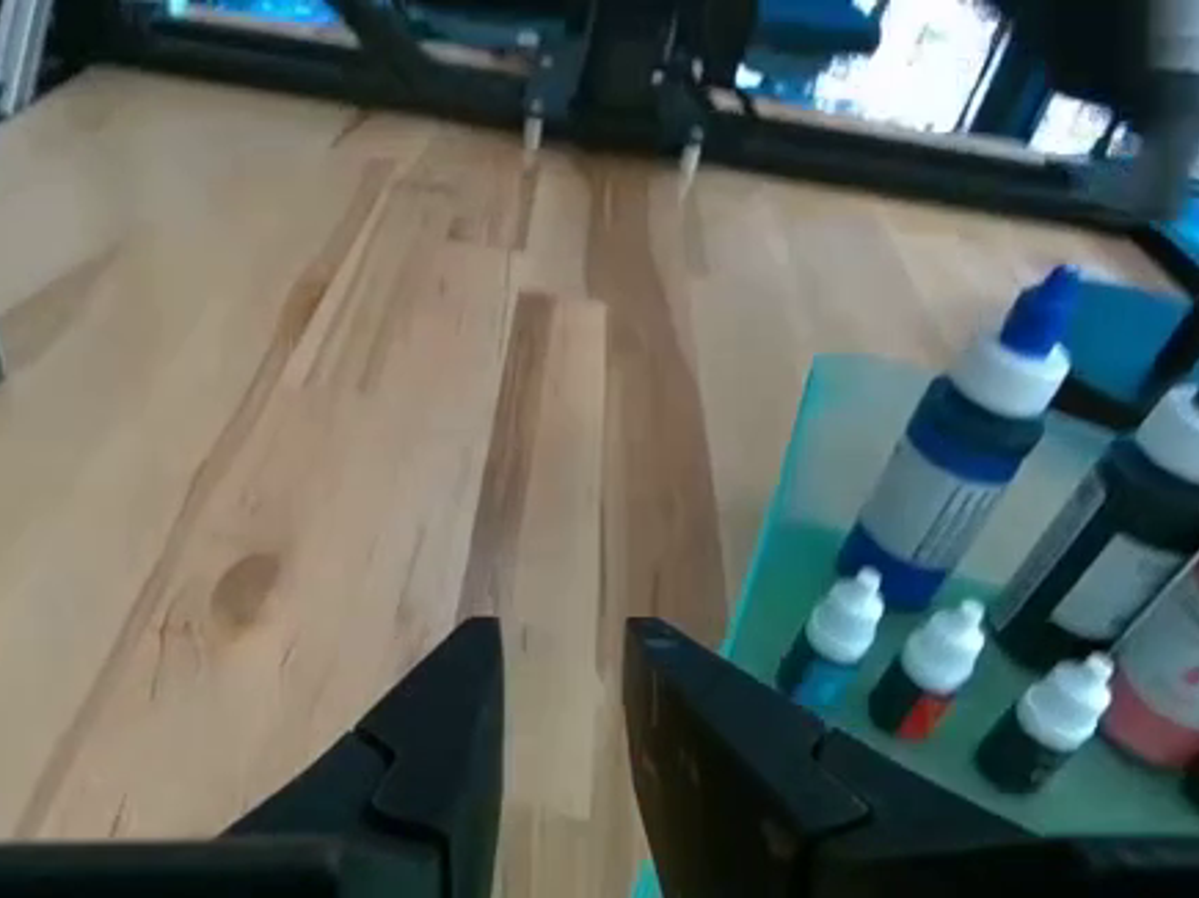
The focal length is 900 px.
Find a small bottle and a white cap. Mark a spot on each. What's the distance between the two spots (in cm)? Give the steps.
Small bottle: pixel (1043, 728), depth ~ 23.7 cm
White cap: pixel (847, 615), depth ~ 24.7 cm
Offset in the image plane ~ 5.7 cm
Depth offset = 24.7 - 23.7 = 1.0 cm
Straight-line distance = sqrt(offset in the image plane**2 + depth offset**2) = sqrt(5.7**2 + 1.0**2) = 5.8 cm
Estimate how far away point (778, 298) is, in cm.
47.6
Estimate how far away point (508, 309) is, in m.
0.430
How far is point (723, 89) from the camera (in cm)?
66.0
